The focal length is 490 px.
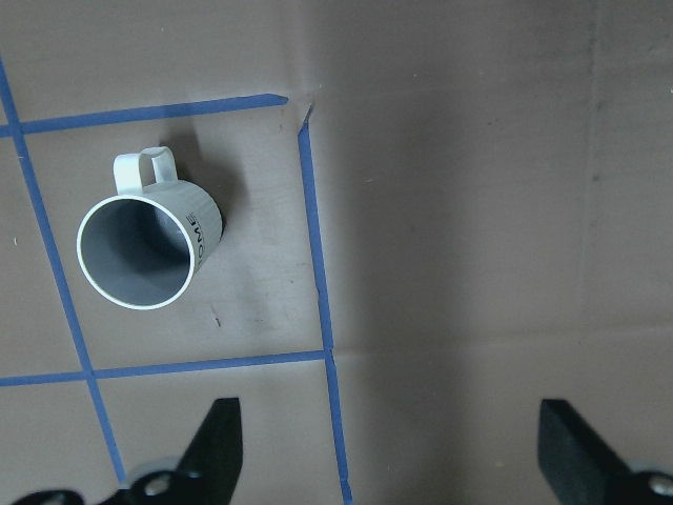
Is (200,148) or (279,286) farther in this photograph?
(279,286)

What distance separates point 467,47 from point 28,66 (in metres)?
0.35

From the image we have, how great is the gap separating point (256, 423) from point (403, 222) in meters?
0.26

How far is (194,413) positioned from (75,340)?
13.7cm

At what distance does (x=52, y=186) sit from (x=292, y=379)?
0.28m

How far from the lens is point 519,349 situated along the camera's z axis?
1.560ft

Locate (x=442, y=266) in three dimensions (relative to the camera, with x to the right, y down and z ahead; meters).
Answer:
(0.088, 0.014, 0.448)

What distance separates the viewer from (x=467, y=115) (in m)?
0.41

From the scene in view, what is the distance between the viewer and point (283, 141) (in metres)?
0.41

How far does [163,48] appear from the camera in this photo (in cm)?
39.0

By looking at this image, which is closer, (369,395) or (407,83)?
(407,83)

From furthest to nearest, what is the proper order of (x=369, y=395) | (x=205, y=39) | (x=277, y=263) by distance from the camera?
1. (x=369, y=395)
2. (x=277, y=263)
3. (x=205, y=39)

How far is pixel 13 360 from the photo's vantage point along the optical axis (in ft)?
1.59

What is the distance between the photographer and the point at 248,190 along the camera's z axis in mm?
428

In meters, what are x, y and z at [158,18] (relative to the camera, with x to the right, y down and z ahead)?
(-0.146, -0.182, 0.382)

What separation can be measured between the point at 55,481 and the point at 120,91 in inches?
16.79

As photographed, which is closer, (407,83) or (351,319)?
(407,83)

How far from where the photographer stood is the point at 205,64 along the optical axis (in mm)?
394

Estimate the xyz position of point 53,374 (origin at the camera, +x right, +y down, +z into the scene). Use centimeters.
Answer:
(-29.2, 12.2, 49.0)

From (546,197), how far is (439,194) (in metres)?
0.09

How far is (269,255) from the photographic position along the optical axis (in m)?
0.45

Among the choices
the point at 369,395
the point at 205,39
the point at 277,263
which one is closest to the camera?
the point at 205,39

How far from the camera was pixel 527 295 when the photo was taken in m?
0.46
